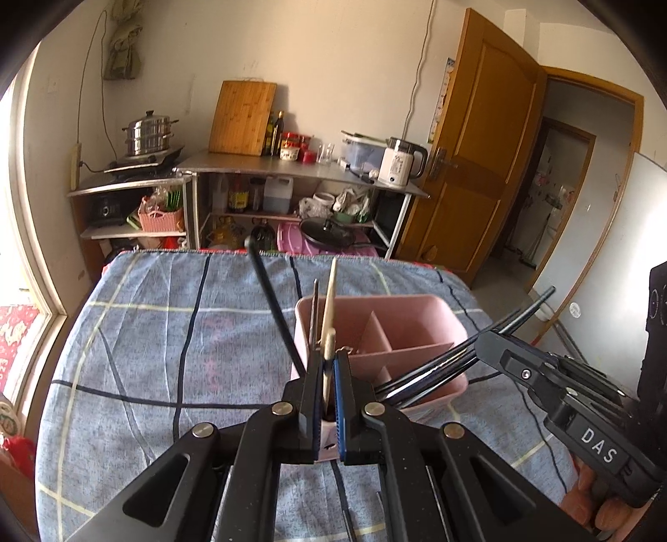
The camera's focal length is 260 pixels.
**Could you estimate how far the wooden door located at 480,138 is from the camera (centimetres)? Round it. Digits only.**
107

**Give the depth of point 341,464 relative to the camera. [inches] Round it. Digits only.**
9

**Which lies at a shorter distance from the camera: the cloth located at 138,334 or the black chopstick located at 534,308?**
black chopstick

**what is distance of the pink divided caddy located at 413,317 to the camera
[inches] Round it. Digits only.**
10

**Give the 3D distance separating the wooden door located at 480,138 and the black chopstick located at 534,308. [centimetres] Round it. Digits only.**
148

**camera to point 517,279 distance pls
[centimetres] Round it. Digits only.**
250

